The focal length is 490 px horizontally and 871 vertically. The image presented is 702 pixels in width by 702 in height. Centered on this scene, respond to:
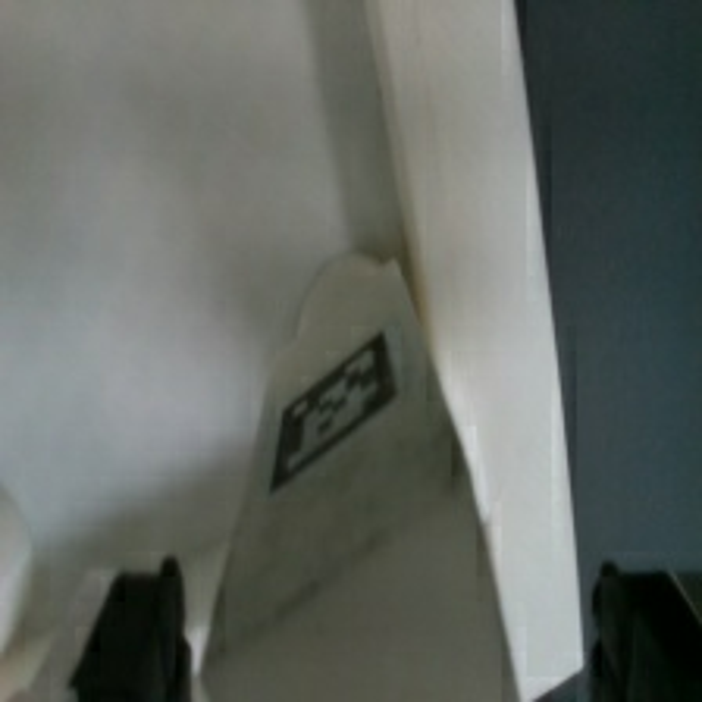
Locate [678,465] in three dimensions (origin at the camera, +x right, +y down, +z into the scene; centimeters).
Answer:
(10.3, 2.2, 15.8)

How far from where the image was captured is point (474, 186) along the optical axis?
0.11m

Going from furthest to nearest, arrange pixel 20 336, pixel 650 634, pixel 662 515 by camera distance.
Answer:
pixel 662 515, pixel 20 336, pixel 650 634

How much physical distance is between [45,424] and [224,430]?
0.05 metres

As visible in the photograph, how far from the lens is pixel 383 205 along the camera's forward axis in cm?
13.0

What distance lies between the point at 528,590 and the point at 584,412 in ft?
0.14

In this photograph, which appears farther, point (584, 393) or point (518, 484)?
point (584, 393)

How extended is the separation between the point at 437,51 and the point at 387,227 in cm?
3.3

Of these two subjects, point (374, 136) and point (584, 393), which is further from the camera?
point (584, 393)

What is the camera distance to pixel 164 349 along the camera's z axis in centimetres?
13.2

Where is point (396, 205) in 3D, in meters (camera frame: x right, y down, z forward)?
(0.011, -0.021, 0.130)

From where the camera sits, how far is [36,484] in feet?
0.45

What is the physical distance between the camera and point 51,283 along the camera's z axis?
127 millimetres

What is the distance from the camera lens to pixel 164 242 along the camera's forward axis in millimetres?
128

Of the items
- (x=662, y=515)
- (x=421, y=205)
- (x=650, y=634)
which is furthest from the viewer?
(x=662, y=515)

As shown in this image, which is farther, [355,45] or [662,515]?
[662,515]

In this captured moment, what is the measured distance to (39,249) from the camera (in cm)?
12.6

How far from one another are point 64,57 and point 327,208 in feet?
0.22

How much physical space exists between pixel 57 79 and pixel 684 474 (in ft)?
0.63

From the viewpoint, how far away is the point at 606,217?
5.62 inches

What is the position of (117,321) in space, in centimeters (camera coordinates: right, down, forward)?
(-6.2, -0.4, 13.0)

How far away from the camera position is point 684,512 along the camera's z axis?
161 mm
